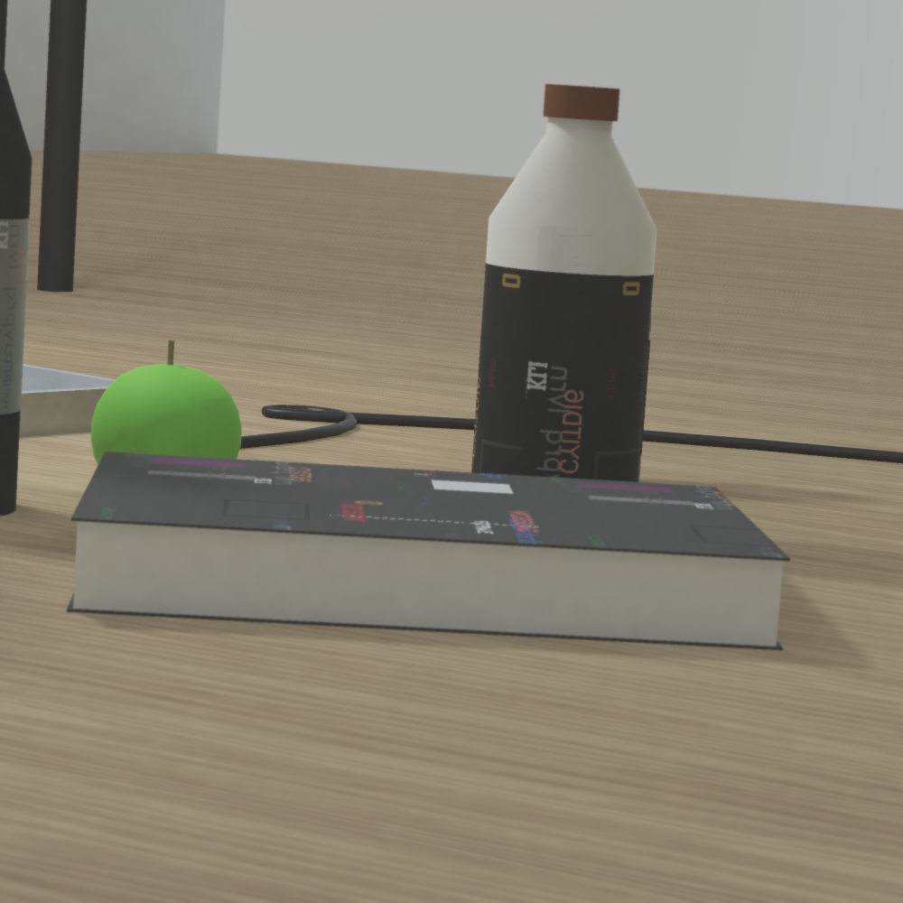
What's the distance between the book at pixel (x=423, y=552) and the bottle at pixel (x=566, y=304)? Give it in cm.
20.8 cm.
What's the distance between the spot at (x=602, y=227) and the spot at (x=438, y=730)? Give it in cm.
35.9 cm.
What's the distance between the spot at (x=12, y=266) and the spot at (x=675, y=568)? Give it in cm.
30.6 cm.
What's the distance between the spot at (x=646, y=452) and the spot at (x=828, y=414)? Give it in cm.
26.6 cm.
